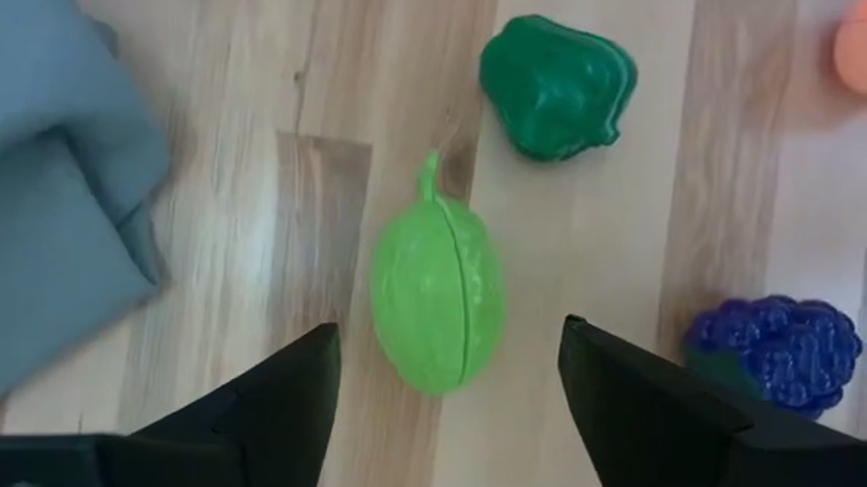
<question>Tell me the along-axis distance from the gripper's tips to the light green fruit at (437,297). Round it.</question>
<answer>5 centimetres</answer>
